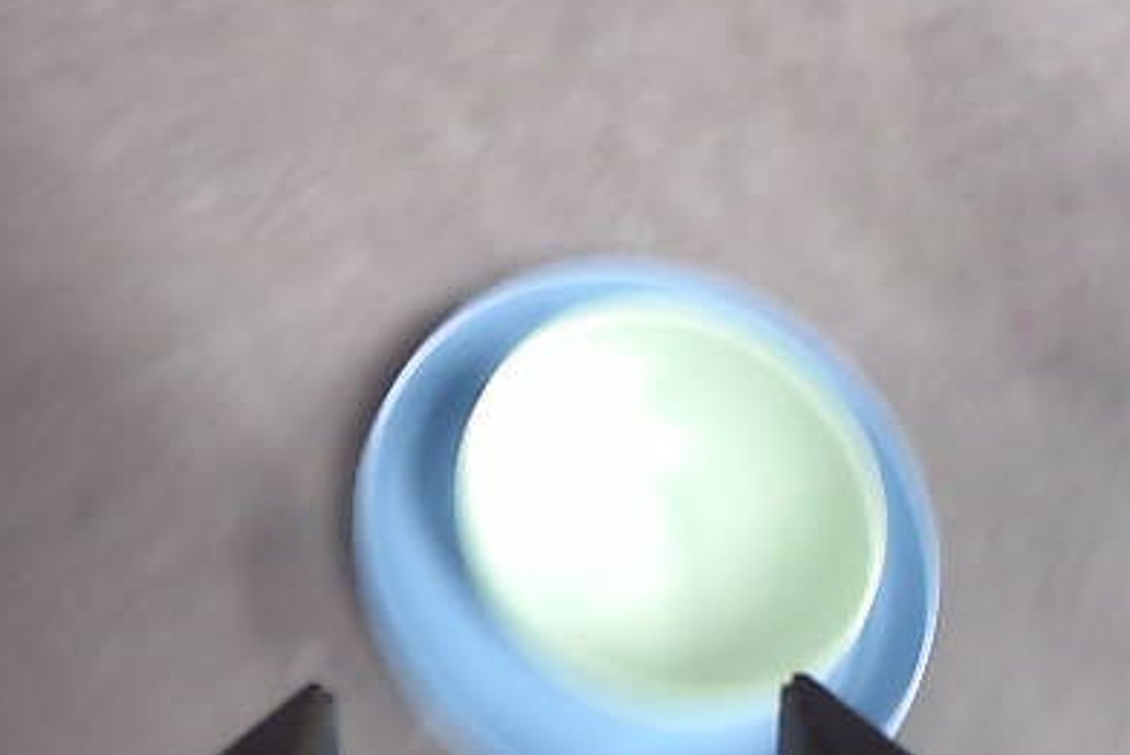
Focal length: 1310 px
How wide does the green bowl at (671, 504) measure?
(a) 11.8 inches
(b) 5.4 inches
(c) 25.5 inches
(b)
